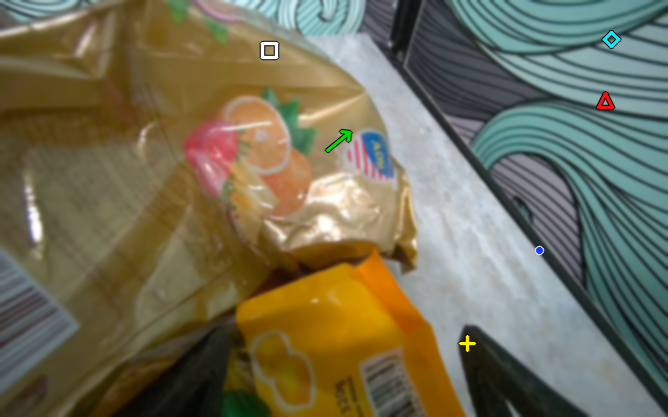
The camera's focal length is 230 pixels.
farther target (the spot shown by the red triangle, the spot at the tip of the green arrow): The spot shown by the red triangle
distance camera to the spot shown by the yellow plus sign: 3.5 in
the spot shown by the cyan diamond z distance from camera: 7.6 in
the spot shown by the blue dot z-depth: 8.9 in
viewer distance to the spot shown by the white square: 4.3 in
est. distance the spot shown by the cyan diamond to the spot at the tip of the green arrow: 9.7 in
